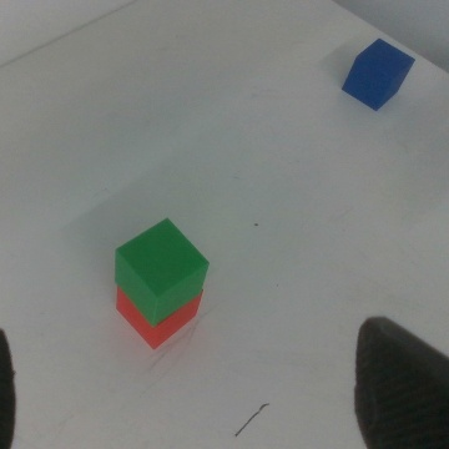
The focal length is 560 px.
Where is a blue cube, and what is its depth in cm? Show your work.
Location: (382, 66)
Endpoints: (354, 60), (399, 87)
Size in pixels = √((399 - 354)² + (87 - 60)²) = 52 px
Physical size ≈ 6.0 cm
Depth = focal length × physical size / size in pixels = 560 × 6.0 / 52 = 64.6 cm
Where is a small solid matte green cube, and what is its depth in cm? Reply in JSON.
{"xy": [160, 262], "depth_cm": 39.2}
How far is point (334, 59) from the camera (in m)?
0.721
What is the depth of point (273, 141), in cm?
63.3
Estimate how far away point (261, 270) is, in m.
0.535
